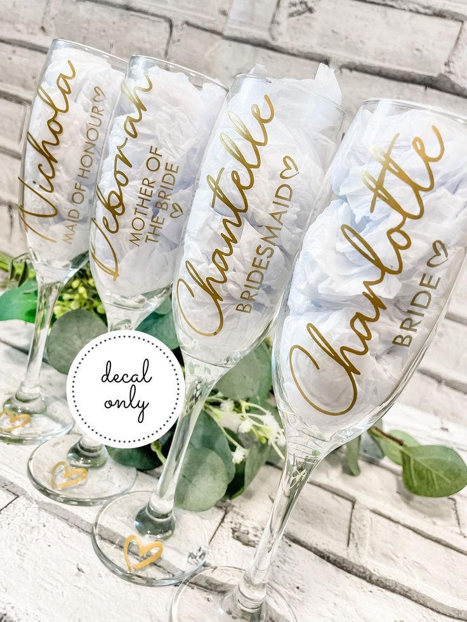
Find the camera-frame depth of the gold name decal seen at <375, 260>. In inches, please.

Approximately 9.5 in.

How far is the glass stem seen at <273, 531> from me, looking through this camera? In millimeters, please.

Around 295 mm.

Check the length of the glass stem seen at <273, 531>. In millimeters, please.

77 mm end to end.

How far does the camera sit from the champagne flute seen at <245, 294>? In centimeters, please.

It's roughly 27.9 cm from the lens.

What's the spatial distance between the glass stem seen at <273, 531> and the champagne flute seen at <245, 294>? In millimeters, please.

They're about 98 mm apart.

